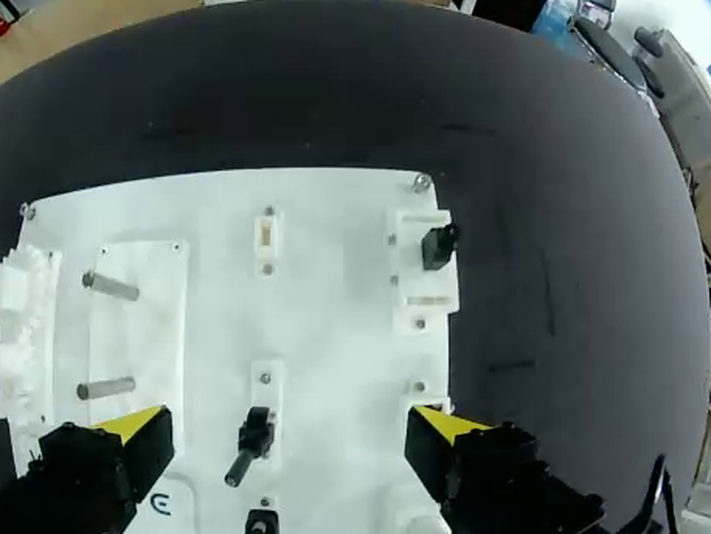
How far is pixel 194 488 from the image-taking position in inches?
5.18

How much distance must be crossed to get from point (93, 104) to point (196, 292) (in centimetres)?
20.9

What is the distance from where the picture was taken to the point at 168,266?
154 mm

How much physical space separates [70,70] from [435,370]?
425 millimetres

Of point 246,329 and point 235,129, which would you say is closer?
point 246,329

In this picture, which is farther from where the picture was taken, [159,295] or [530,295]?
[530,295]

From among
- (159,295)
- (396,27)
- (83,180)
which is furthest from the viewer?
(396,27)

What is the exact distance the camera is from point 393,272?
156mm

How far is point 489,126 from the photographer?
0.713 ft

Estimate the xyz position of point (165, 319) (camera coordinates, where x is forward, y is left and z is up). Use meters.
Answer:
(0.147, 0.097, -0.026)

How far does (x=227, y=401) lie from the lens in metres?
0.147

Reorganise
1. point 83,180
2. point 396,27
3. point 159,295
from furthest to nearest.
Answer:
point 396,27
point 83,180
point 159,295

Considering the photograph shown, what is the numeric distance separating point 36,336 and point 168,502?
133 mm

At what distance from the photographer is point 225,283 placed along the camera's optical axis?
0.161 metres

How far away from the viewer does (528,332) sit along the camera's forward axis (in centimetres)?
18.3

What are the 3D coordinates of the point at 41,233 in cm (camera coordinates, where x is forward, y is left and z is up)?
(15.3, 22.0, 3.2)

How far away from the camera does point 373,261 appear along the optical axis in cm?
17.2

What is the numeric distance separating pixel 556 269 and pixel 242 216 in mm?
203

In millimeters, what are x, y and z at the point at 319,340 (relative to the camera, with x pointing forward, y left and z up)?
(160, 18, -37)

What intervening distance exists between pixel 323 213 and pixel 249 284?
0.055 meters

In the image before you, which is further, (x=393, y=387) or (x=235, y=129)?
(x=235, y=129)

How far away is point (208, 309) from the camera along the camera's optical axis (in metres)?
0.157

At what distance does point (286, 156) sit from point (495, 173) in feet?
0.458
